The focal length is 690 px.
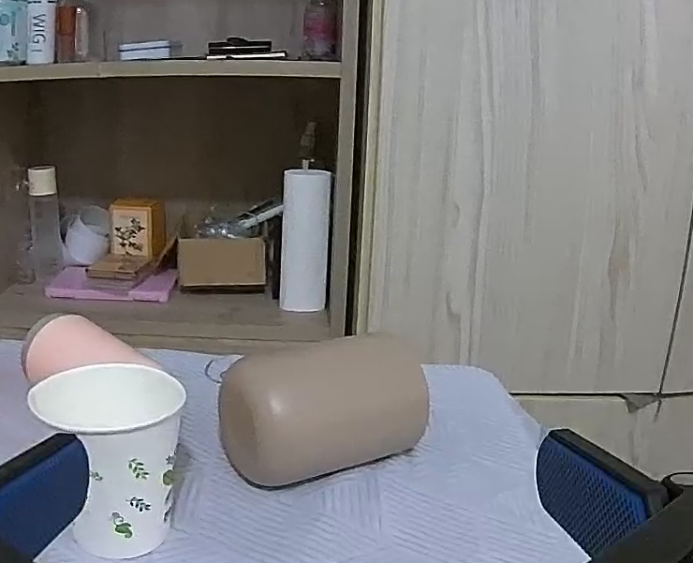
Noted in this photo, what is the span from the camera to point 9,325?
0.78 m

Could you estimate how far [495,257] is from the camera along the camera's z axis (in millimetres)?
731

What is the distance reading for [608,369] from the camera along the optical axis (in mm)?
777

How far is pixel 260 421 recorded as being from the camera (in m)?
0.35

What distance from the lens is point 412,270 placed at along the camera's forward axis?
0.73m

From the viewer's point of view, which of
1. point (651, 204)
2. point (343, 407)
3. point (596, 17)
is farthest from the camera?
point (651, 204)

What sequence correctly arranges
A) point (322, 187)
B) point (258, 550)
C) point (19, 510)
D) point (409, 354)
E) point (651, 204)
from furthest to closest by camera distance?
point (322, 187), point (651, 204), point (409, 354), point (258, 550), point (19, 510)

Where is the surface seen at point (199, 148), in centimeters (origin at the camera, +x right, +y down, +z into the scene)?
(-21.6, -19.8, 100.9)

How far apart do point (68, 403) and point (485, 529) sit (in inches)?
8.67

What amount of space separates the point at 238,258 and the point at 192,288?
7.5 centimetres

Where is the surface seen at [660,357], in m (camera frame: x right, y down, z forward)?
(0.378, 0.091, 0.778)

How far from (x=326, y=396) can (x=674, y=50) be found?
1.879 feet

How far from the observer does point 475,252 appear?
0.73m

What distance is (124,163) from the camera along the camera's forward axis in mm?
1006

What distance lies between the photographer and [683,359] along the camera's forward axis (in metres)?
0.78

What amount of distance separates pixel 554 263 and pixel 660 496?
670mm

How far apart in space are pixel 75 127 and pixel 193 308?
0.37m

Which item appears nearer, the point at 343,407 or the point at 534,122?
the point at 343,407

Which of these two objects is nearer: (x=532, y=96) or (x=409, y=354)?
(x=409, y=354)

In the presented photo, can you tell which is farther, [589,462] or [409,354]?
[409,354]

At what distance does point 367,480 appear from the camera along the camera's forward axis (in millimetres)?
386

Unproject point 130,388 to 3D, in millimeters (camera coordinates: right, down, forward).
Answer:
(-104, 52, 324)

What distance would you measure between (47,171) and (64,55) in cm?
17.4
